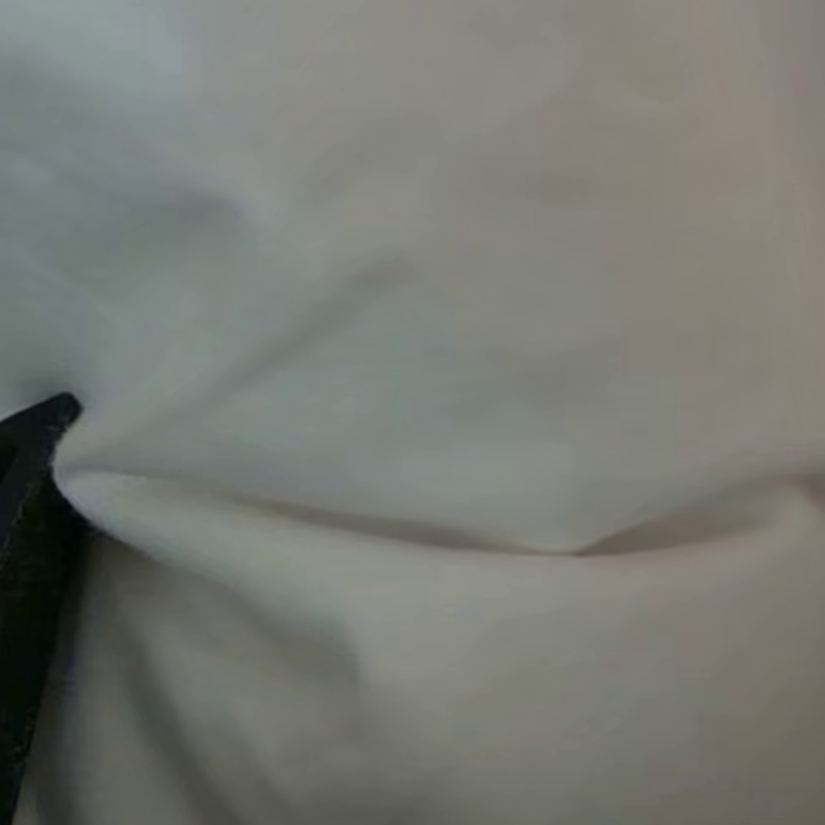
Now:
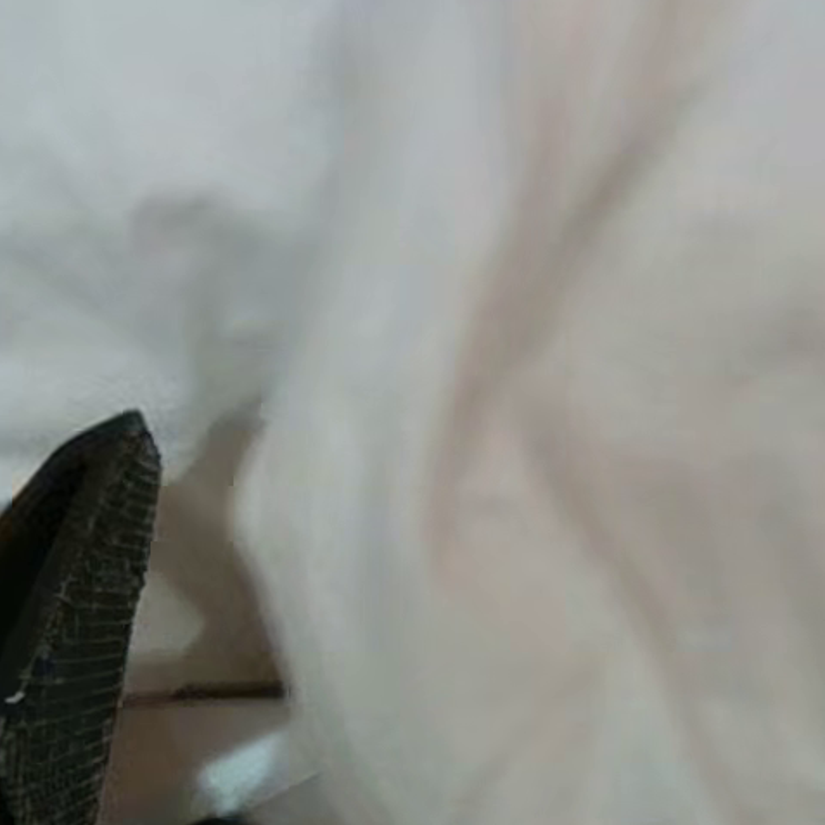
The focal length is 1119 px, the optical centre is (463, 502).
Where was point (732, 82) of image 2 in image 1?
out of view
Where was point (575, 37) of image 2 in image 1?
out of view
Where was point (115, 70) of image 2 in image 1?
out of view
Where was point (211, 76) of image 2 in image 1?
out of view
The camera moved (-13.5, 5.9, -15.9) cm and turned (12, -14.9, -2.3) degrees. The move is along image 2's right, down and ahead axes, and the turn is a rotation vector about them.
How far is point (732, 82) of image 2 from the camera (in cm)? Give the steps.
Match in image 1: out of view, so can't triangulate
Depth by eye: about 29.7 cm
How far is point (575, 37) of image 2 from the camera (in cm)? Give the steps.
Match in image 1: out of view, so can't triangulate
Depth by eye: about 27.2 cm
